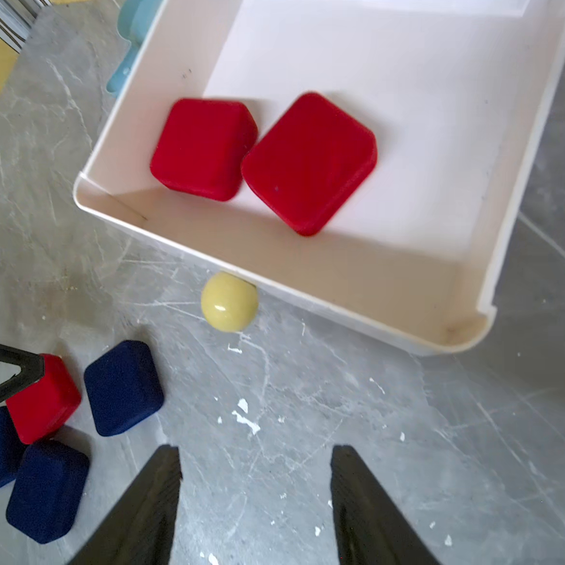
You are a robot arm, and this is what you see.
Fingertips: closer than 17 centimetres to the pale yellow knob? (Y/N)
Y
